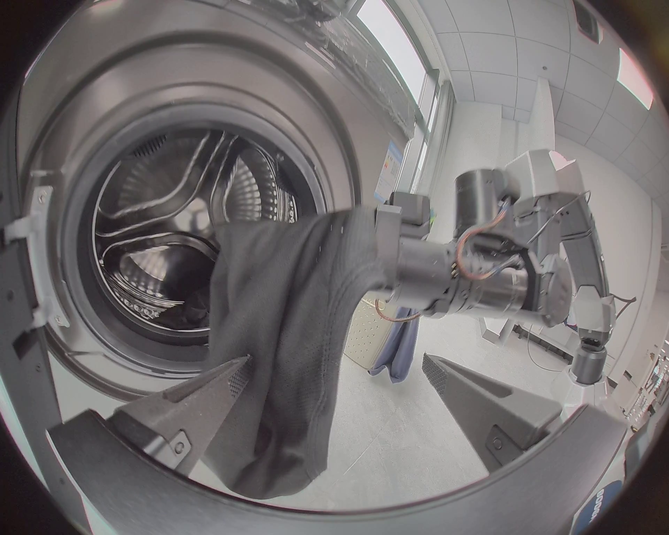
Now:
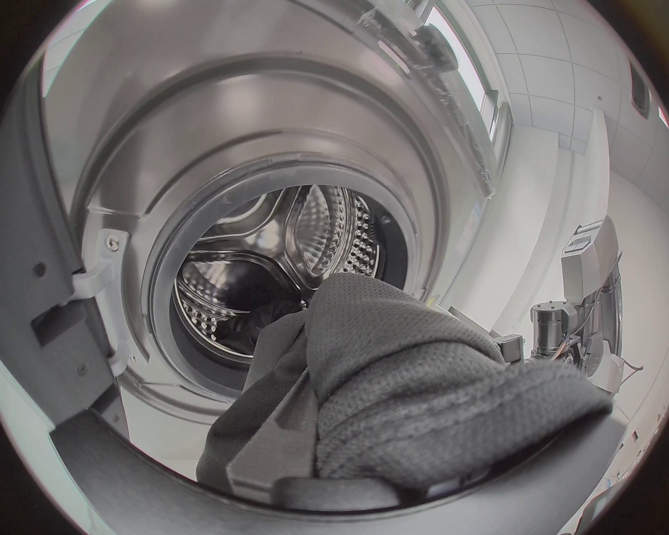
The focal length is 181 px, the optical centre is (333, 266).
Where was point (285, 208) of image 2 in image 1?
[208, 182]
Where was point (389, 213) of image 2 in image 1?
[278, 147]
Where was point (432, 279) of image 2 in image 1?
hidden
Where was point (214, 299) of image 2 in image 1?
[154, 292]
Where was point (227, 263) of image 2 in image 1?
[160, 250]
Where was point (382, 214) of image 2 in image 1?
[274, 152]
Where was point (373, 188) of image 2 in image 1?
[248, 120]
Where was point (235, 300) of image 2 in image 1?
[174, 290]
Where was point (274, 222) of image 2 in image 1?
[200, 199]
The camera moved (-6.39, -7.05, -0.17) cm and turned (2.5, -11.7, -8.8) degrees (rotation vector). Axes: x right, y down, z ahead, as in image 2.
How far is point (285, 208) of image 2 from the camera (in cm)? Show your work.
In image 1: (208, 182)
Lens distortion: too large to triangulate
Depth by eye ≈ 39.2 cm
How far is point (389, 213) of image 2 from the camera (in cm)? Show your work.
In image 1: (278, 147)
Lens distortion: too large to triangulate
Depth by eye ≈ 18.0 cm
